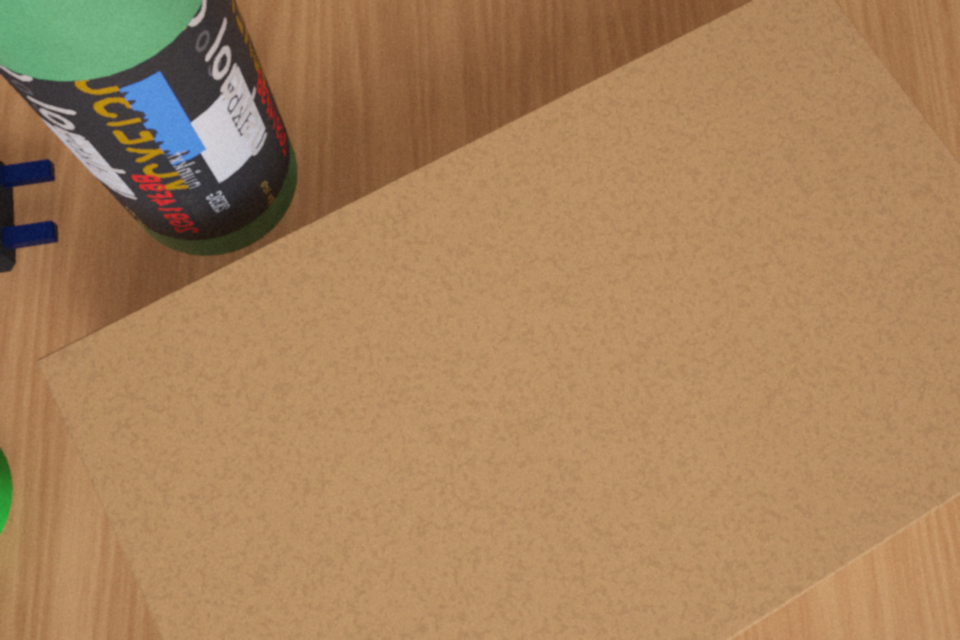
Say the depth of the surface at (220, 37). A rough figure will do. approx. 21 centimetres
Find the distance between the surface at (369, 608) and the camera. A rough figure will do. approx. 22 centimetres
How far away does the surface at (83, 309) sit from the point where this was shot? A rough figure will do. approx. 29 centimetres
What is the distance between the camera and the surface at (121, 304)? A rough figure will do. approx. 29 centimetres
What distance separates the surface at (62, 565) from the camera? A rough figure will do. approx. 27 centimetres
